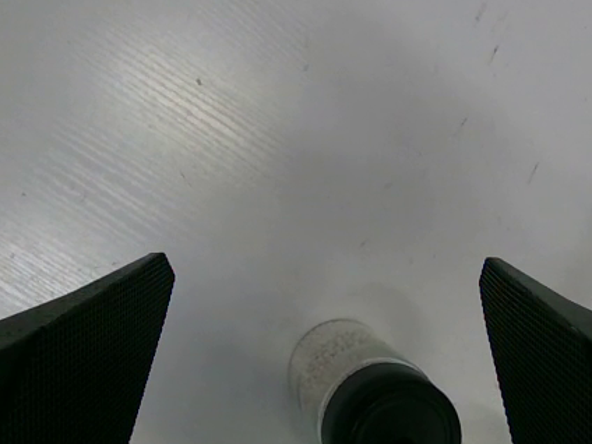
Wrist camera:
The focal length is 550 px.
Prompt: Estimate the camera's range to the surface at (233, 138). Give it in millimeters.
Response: 328

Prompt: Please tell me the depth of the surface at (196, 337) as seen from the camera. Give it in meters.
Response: 0.332

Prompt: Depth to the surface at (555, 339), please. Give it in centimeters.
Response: 9.3

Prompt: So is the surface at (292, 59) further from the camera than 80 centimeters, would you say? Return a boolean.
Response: False

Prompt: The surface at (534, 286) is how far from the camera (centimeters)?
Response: 11.5

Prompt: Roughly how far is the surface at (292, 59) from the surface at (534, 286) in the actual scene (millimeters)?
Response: 249

